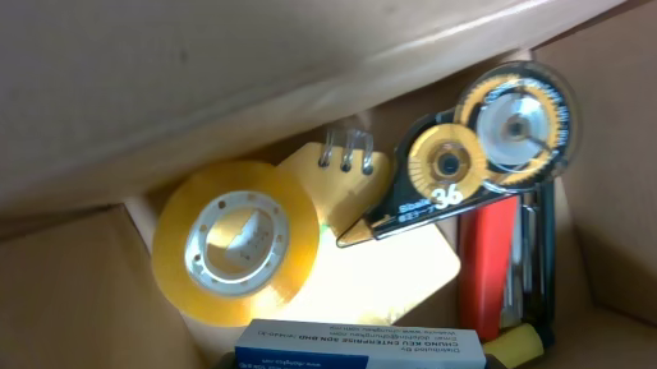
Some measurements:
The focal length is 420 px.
### Give me the range from the camera to the yellow tape roll at <238, 227>. (in meters)
0.141 m

### Planning a pinch grasp on the yellow tape roll at <238, 227>: how wide is it in meters?
0.054 m

